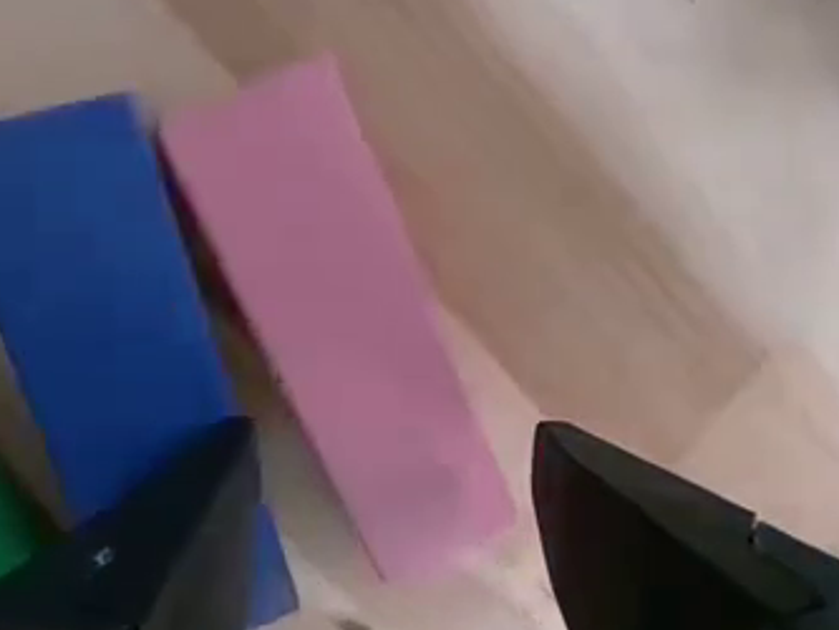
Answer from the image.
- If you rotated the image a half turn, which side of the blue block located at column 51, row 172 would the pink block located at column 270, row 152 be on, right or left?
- left
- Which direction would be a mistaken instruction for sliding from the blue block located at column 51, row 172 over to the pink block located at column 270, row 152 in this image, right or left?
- left
